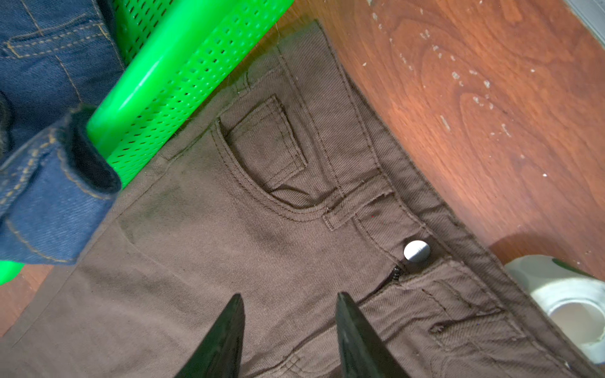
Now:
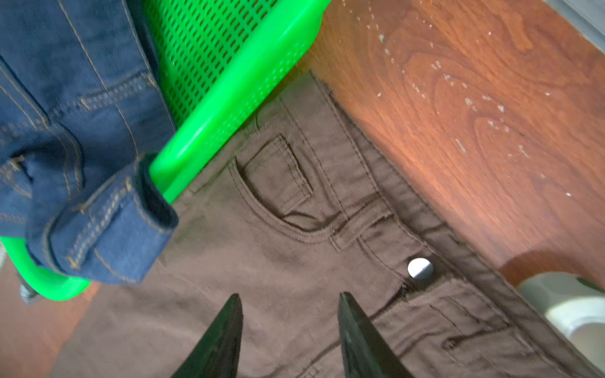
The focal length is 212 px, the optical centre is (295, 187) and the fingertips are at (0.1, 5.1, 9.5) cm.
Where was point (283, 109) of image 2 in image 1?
[281, 63]
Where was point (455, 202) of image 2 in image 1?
[436, 181]
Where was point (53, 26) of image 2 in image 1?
out of view
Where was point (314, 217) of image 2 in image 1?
[306, 192]
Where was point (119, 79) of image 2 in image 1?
[60, 24]
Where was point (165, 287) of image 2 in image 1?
[132, 269]
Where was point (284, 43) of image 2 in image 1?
out of view
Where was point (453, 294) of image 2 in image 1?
[448, 278]
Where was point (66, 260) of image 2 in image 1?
out of view
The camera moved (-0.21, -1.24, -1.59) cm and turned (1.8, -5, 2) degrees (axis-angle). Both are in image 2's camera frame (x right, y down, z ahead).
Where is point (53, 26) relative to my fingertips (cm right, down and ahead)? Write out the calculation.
Same point in image 1: out of view, so can't triangulate
Estimated depth ≈ 15.2 cm
Right of the camera ≈ -17.4 cm
Down from the camera ≈ -10.8 cm
Offset = (right, down, depth) - fingertips = (-17.4, -10.8, 15.2) - (0.1, 5.1, 9.5) = (-17.5, -15.9, 5.7) cm
Between the fingers? no
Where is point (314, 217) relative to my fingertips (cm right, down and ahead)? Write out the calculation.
Same point in image 1: (306, 192)
Lens distortion: small, but non-square pixels can throw off triangulation
Estimated depth ≈ 19.3 cm
Right of the camera ≈ 1.7 cm
Down from the camera ≈ 2.5 cm
Offset = (right, down, depth) - fingertips = (1.7, 2.5, 19.3) - (0.1, 5.1, 9.5) = (1.6, -2.6, 9.8) cm
Between the fingers? no
